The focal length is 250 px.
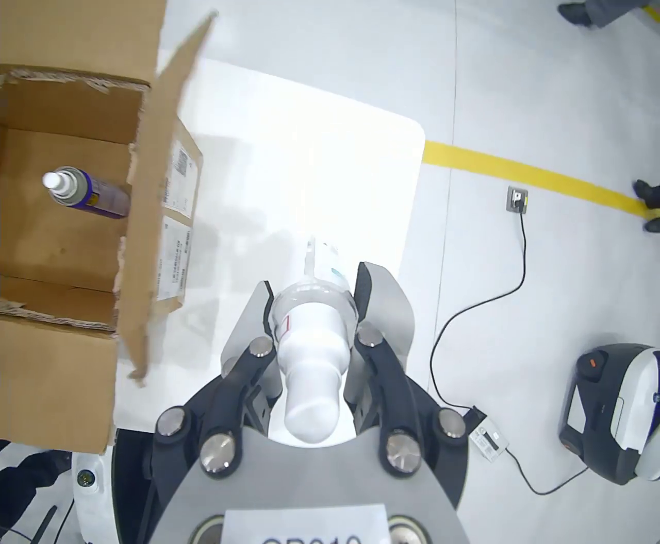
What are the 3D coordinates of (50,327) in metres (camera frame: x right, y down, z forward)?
(-0.249, 0.049, 0.217)

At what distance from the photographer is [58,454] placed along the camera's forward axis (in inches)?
29.07

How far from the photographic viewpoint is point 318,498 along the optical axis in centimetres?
5.1

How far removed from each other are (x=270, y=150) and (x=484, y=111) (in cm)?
125.2

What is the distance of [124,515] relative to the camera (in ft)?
1.999

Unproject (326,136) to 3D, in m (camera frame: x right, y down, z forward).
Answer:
(0.008, -0.225, 0.401)

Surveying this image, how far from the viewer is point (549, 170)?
3.869 ft

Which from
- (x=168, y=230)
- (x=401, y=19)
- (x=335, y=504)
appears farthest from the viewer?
(x=401, y=19)

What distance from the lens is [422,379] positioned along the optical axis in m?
1.053

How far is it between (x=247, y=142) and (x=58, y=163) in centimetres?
27.3

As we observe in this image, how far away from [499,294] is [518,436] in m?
0.723

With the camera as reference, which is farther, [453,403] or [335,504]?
[453,403]

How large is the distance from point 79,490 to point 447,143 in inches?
67.34

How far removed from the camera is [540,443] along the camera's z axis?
1199 millimetres

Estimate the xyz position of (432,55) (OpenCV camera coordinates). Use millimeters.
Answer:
(507, -989, 1041)

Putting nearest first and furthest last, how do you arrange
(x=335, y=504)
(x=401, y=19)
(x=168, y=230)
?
(x=335, y=504), (x=168, y=230), (x=401, y=19)

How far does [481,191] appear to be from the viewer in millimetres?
1089

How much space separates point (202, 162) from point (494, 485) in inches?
70.62

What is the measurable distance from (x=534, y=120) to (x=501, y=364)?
123.7cm

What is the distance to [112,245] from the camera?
0.352 m

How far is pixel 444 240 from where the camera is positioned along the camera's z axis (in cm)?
105.6
